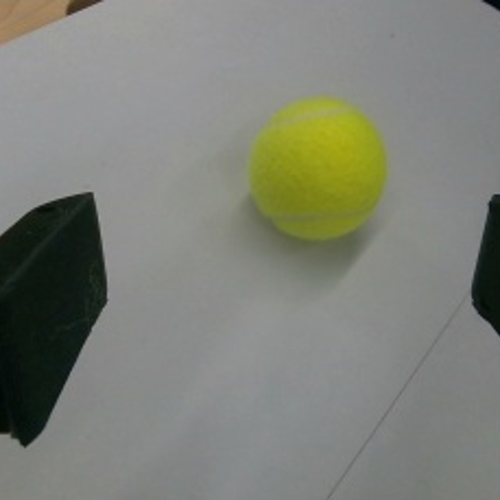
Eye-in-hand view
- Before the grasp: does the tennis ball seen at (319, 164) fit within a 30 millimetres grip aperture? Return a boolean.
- False
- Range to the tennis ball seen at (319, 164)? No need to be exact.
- Maybe 202 millimetres.
